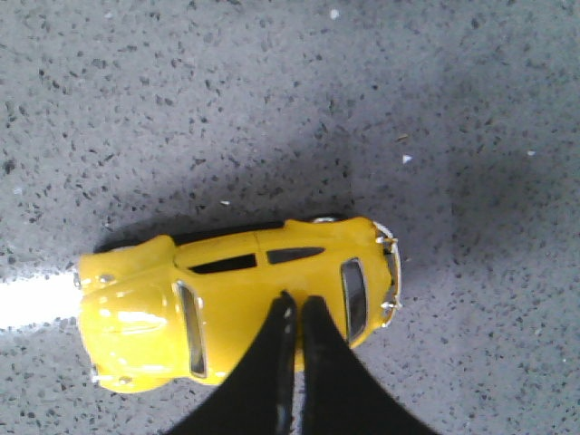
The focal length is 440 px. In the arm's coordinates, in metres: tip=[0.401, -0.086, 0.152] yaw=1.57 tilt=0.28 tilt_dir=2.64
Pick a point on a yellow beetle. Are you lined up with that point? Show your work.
Yellow beetle: pixel (246, 290)
Going straight down, the gripper lands at: (275, 277)
Gap right in the image ≈ -0.012 m
Gap up in the image ≈ 0.008 m, ignoring height (the point only appears below the landing spot because of the viewpoint)
Image right, in the arm's axes = (cos(yaw), sin(yaw)) = (cos(1.57), sin(1.57)) = (0.001, 1.000)
Image up, in the arm's axes = (-sin(yaw), cos(yaw)) = (-1.000, 0.001)
Move = gap right × image right + gap up × image up = -0.012 × (0.001, 1.000) + 0.008 × (-1.000, 0.001) = (-0.008, -0.012) m
Goal = tip + move = (0.401, -0.086) + (-0.008, -0.012) = (0.393, -0.098) m
Distance to move = √((-0.008)² + (-0.012)²) = 0.014 m
Lined up (within 0.02 m)? 0.014 < 0.02, so yes
